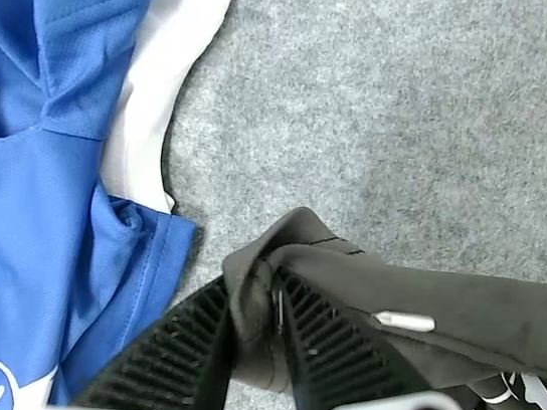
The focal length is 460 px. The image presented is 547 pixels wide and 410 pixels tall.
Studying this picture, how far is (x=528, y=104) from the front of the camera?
0.213 meters

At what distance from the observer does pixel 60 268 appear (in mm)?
187

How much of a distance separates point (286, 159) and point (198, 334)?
0.443ft

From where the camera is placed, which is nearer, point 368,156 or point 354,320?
point 354,320

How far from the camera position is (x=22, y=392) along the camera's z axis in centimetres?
20.0

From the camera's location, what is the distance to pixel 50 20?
6.47 inches

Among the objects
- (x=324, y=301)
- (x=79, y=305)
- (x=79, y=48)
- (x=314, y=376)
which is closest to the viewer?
(x=314, y=376)

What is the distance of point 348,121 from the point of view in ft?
0.720

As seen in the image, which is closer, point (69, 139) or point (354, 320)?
point (354, 320)

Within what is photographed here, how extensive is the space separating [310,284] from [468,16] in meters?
0.160

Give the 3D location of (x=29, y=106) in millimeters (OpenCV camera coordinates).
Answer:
(-102, -41, 193)

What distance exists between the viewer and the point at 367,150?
22.1cm

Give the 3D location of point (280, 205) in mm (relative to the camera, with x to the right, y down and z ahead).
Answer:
(3, 0, 228)

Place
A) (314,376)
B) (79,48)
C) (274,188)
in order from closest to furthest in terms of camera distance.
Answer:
(314,376) → (79,48) → (274,188)

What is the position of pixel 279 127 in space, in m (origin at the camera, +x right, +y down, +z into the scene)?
(0.003, -0.038, 0.222)

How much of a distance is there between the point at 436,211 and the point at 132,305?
0.153 meters

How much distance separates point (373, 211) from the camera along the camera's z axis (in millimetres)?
225

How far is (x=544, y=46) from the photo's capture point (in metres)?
0.208

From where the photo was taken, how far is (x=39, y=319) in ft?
0.629

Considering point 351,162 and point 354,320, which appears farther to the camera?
point 351,162

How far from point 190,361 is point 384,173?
0.155 meters

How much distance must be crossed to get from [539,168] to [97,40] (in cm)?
20.3

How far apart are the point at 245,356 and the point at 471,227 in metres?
0.147
